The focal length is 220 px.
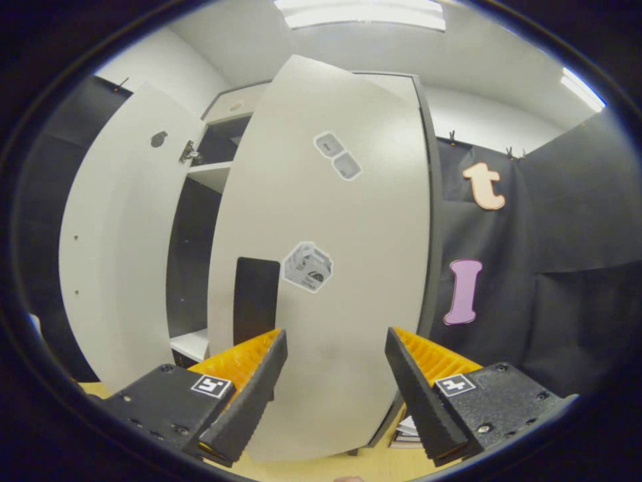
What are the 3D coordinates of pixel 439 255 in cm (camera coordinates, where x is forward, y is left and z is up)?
(26.0, -16.1, -2.2)

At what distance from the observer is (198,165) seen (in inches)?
16.27

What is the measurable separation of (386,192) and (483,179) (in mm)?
843

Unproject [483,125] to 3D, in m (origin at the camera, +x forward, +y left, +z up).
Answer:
(0.819, -0.963, 0.810)

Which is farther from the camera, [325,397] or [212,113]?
[212,113]

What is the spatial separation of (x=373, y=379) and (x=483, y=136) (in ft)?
4.48

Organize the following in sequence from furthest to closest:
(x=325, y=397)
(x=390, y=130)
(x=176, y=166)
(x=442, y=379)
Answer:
(x=176, y=166)
(x=390, y=130)
(x=325, y=397)
(x=442, y=379)

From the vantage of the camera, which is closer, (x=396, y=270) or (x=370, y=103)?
(x=396, y=270)

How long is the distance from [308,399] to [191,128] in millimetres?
634

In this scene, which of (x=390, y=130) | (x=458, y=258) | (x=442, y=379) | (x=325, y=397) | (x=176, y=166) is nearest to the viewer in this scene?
(x=442, y=379)

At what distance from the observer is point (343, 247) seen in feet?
0.85

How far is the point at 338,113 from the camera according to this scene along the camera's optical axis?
287 millimetres

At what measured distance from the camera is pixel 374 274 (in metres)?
0.25

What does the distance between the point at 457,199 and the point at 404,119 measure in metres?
0.65

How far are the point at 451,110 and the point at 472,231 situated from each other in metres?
0.93

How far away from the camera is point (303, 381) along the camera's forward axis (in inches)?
9.30

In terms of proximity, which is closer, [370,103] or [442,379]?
[442,379]

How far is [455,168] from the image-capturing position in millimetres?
811

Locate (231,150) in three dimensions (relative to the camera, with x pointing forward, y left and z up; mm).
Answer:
(529, 262, 297)

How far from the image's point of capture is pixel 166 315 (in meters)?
0.36

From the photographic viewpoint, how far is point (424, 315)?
0.817 ft

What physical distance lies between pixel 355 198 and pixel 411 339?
0.661 ft

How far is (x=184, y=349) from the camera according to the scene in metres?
0.34
